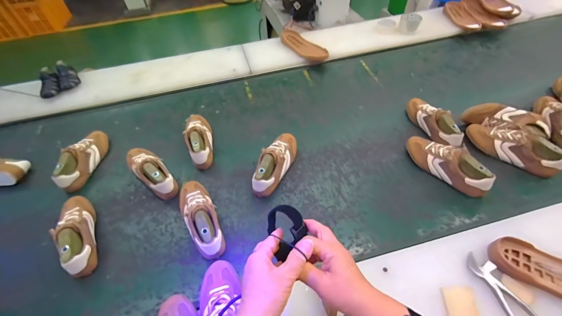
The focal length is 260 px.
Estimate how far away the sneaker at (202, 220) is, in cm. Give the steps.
Edges: (186, 182), (218, 257)
Physical size across the view: about 21.0 cm
Size in the image = sqrt((218 - 186)^2 + (257 - 182)^2) = 82 px
Depth = focal length * physical size / size in the image = 260 * 21.0 / 82 = 66.6 cm
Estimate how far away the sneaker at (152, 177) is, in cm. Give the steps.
Edges: (130, 150), (176, 194)
Physical size across the view: about 19.4 cm
Size in the image = sqrt((176 - 130)^2 + (194 - 150)^2) = 64 px
Depth = focal length * physical size / size in the image = 260 * 19.4 / 64 = 78.8 cm
